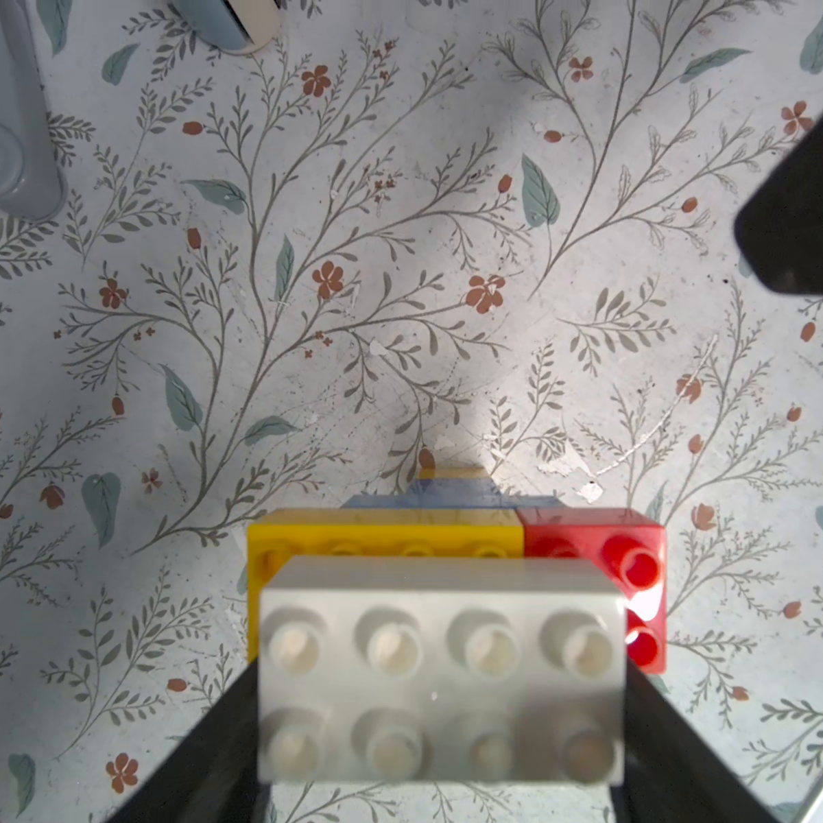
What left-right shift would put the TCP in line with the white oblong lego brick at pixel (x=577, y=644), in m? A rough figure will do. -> right by 0.02 m
